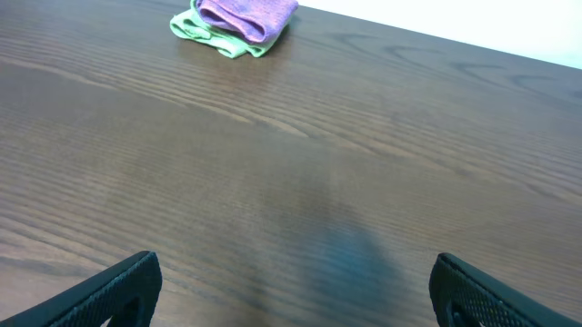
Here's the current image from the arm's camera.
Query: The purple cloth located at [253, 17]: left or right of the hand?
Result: left
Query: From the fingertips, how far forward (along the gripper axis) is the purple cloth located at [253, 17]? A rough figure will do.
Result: 0.34 m
